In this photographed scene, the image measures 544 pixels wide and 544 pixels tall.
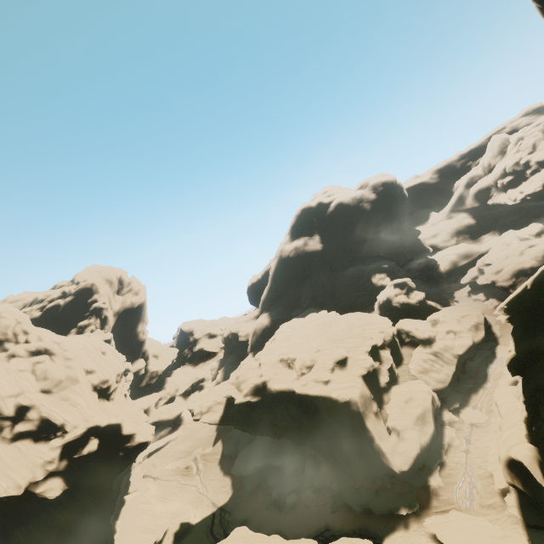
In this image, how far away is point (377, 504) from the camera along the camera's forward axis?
1120 inches

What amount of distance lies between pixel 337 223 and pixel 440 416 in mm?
56253

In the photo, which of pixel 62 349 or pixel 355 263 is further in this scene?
pixel 355 263

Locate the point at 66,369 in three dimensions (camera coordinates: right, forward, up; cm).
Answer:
(-3212, 4256, -1523)

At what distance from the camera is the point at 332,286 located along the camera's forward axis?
70.6 meters

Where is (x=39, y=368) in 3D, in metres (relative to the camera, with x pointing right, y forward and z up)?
(-35.82, 41.91, -14.86)

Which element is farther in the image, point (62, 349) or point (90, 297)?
point (90, 297)

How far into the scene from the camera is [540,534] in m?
20.7

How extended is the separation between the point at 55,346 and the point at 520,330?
60.5 metres

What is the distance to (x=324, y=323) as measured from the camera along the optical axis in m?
53.8

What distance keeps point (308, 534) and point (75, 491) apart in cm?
2905

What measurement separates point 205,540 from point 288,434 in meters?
20.3

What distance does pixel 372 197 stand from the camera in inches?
2972

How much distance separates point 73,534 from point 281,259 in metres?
63.3

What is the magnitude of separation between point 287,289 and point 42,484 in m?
58.4

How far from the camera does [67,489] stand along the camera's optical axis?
3378 cm

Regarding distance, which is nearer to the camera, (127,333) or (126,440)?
(126,440)

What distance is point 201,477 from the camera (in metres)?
54.5

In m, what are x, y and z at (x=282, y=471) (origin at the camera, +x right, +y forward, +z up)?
(1.64, 41.88, -30.69)

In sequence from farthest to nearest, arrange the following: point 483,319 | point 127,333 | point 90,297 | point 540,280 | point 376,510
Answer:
point 127,333 > point 90,297 > point 483,319 > point 376,510 > point 540,280

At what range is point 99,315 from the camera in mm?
63906

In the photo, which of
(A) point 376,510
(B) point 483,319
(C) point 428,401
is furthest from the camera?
(B) point 483,319

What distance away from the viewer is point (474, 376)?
37.2 meters
